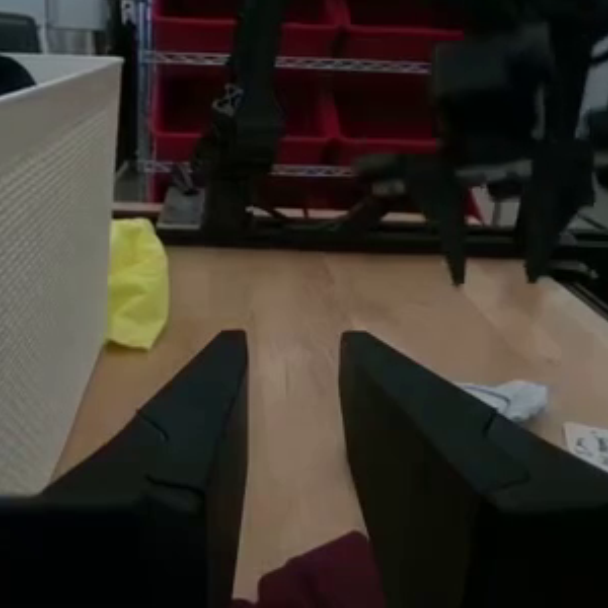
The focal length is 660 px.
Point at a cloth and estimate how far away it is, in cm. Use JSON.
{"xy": [140, 264], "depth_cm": 57.3}
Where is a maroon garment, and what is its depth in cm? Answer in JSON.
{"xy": [311, 578], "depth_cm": 29.6}
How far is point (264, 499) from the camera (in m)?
0.379
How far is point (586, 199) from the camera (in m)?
0.401
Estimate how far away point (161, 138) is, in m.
2.238
